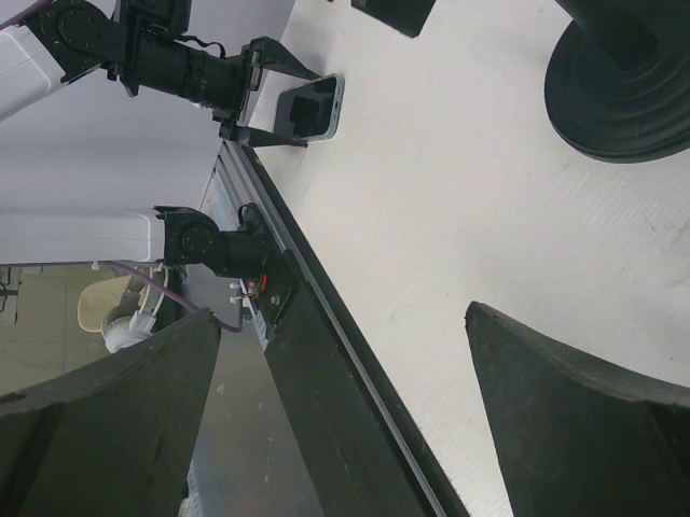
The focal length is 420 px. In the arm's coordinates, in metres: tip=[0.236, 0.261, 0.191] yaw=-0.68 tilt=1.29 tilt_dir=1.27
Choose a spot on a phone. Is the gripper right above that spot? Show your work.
Phone: at (307, 113)
Where the gripper would land: (576, 331)
Error right in the image ~ -0.286 m
Error up in the image ~ 0.285 m
Image right, in the arm's axes = (cos(yaw), sin(yaw)) = (cos(-0.68), sin(-0.68)) = (0.778, -0.629)
Image up, in the arm's axes = (-sin(yaw), cos(yaw)) = (0.629, 0.778)
Move = error right * image right + error up * image up = -0.286 * (0.778, -0.629) + 0.285 * (0.629, 0.778) = (-0.043, 0.402) m
Goal = tip + move = (0.236, 0.261) + (-0.043, 0.402) = (0.193, 0.663) m
Length of the move = sqrt((-0.043)**2 + 0.402**2) = 0.404 m
Lined up (within 0.02 m)? 0.404 >= 0.02, so no
